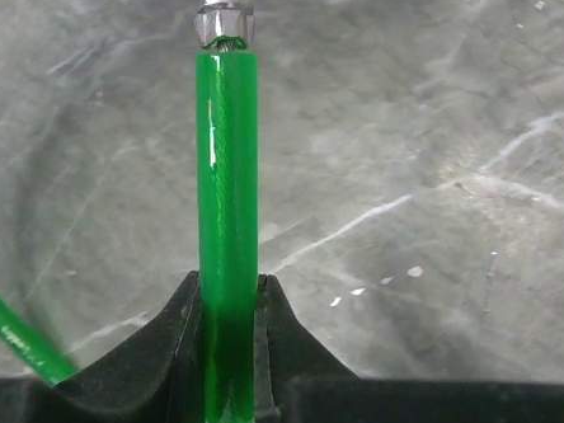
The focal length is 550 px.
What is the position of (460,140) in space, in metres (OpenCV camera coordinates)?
(0.057, -0.023, 0.179)

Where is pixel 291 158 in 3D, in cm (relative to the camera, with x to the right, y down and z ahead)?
(0.3, -2.0, 20.5)

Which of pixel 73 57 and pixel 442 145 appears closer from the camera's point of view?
pixel 442 145

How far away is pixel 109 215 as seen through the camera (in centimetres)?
24.4

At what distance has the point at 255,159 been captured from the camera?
0.11 metres

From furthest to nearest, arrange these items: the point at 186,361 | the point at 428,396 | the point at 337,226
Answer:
the point at 337,226 → the point at 186,361 → the point at 428,396

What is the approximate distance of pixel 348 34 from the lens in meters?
0.20

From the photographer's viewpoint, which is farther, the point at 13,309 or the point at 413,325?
the point at 13,309

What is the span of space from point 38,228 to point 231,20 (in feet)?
0.65

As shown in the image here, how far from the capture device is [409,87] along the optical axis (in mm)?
188

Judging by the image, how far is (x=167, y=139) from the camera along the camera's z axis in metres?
0.23

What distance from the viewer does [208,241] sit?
11.0 centimetres

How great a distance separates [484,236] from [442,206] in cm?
1.6

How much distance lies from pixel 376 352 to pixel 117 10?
0.19m

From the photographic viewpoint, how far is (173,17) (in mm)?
237

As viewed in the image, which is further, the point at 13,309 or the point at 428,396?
the point at 13,309

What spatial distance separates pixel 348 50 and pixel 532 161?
73 millimetres

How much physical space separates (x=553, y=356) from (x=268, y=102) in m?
0.13

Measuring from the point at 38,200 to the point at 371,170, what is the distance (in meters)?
0.17

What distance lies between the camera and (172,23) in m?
0.24

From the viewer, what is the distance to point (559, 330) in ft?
0.53

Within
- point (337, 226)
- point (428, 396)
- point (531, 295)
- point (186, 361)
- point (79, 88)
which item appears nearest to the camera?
point (428, 396)

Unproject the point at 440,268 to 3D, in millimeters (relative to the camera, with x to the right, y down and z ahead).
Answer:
(50, 18, 178)
